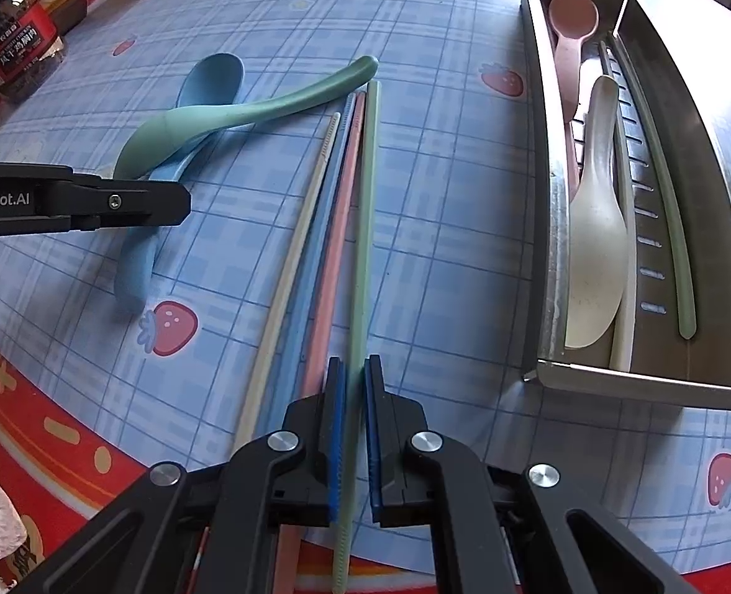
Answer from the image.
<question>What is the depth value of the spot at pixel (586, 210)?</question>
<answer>It's 5.1 inches away.</answer>
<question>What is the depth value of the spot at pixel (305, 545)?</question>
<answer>It's 4.5 inches away.</answer>
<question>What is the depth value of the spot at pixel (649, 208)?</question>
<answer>It's 5.6 inches away.</answer>
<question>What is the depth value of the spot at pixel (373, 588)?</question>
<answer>It's 4.2 inches away.</answer>
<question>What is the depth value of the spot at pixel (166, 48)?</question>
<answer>It's 8.8 inches away.</answer>
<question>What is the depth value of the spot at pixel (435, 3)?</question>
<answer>It's 8.3 inches away.</answer>
